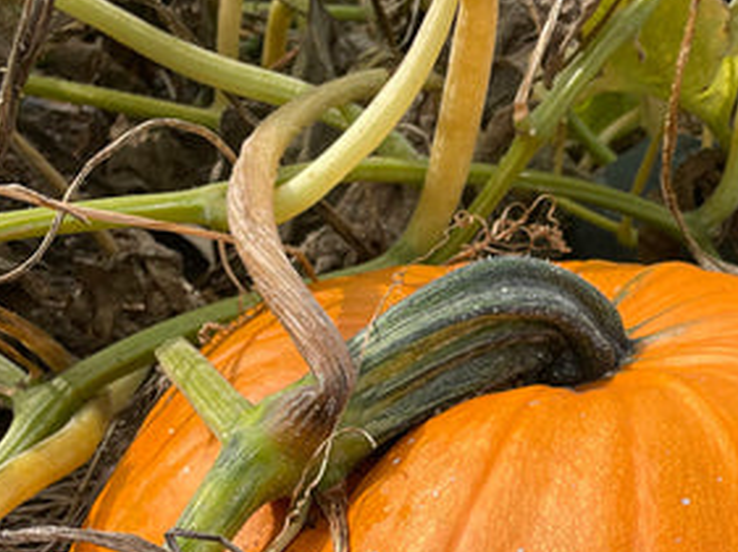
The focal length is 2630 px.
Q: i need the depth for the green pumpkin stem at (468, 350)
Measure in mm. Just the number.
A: 768
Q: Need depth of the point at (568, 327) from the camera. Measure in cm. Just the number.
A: 78.0
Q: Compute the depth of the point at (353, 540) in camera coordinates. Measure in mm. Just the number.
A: 743
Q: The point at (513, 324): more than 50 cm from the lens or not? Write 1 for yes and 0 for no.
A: 1
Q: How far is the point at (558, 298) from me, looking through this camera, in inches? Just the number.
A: 30.5
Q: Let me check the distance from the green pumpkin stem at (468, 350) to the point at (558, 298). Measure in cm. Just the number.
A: 3.2
